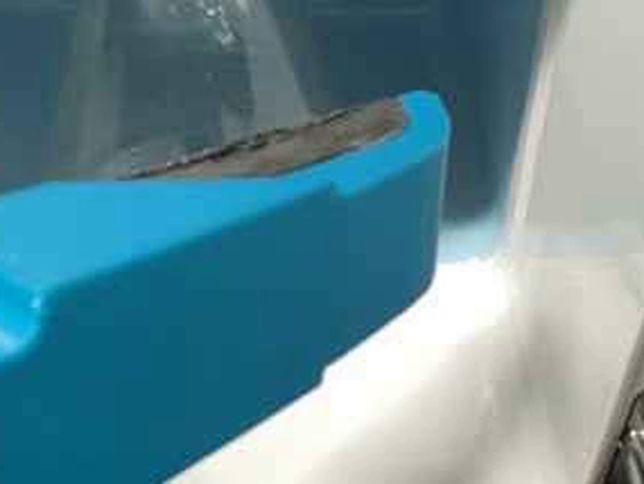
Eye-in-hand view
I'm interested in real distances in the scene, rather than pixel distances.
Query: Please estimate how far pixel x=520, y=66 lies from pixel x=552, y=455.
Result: Pixel x=552, y=455 lies at a distance from pixel x=520, y=66 of about 9.3 cm.
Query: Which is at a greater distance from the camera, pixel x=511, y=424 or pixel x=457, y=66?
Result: Between pixel x=511, y=424 and pixel x=457, y=66, the one lying at greater depth is pixel x=457, y=66.
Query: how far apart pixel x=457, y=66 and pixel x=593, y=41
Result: Measured point to point, pixel x=457, y=66 and pixel x=593, y=41 are 13.4 cm apart.
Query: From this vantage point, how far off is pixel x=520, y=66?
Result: Pixel x=520, y=66 appears at a camera distance of 23.6 cm.
